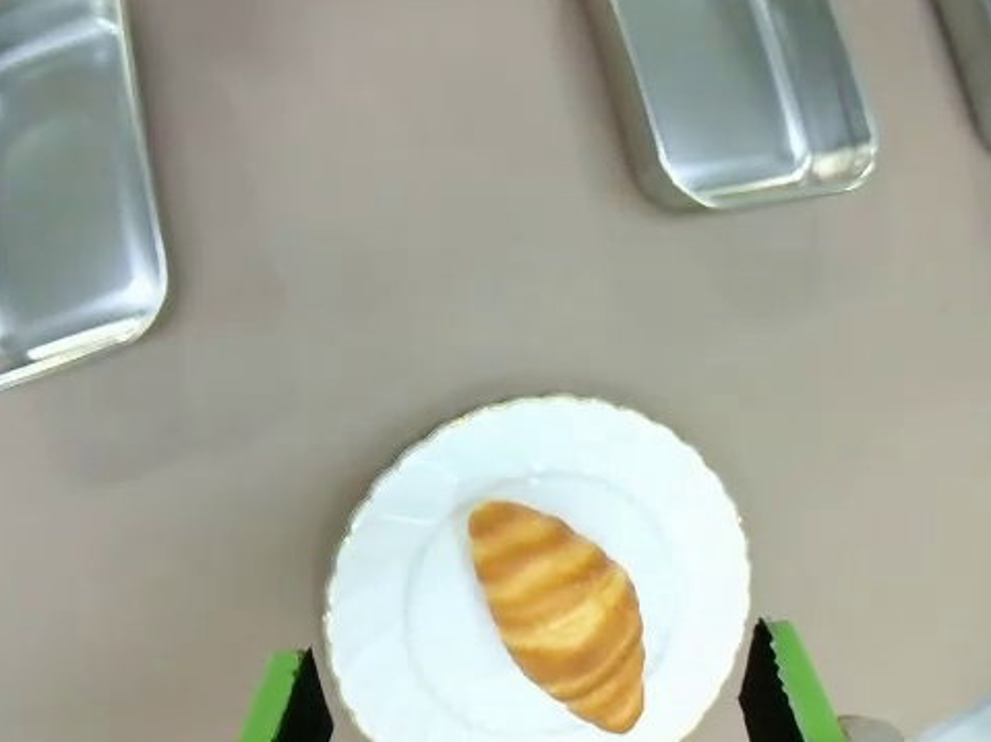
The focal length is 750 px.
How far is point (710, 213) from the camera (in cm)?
36.7
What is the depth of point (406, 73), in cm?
33.3
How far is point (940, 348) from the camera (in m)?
0.40
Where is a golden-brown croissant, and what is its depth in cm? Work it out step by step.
Location: (559, 612)
Edges: (503, 639), (632, 582)
Size in pixels = sqrt((632 - 503)^2 + (639 - 582)^2) = 141 px
Physical size: about 6.8 cm
Distance = focal length * physical size / size in pixels = 750 * 6.8 / 141 = 36.2 cm
